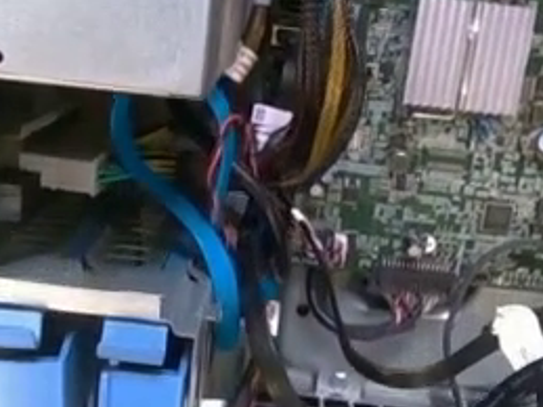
How far away from the viewer does the point at (277, 391) sit? No need to be exact. Answer: 24cm.
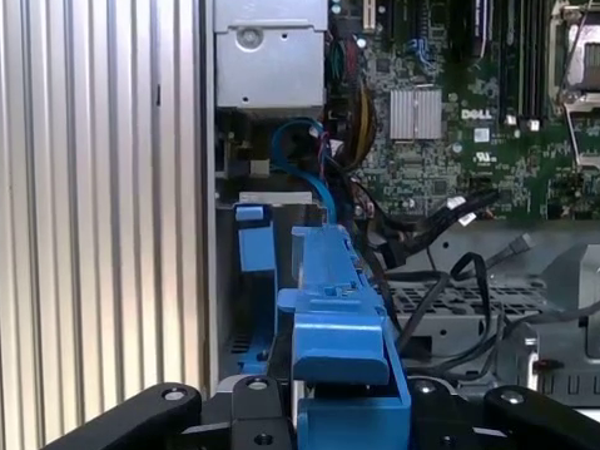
How far away from the viewer does the point at (232, 360) sit? No need to be exact. Answer: 34cm.
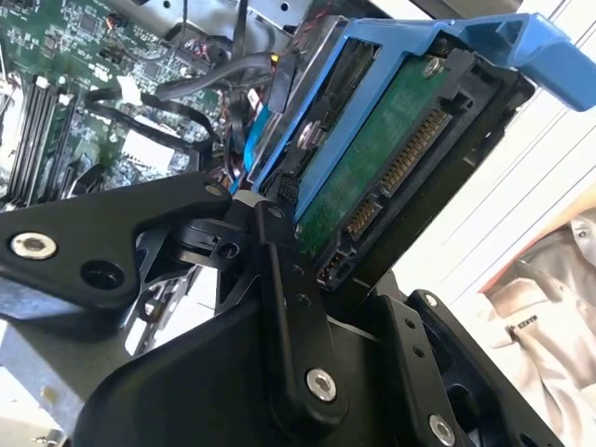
How far away from the viewer does the point at (142, 207) sit? No need to be exact. Answer: 9cm.
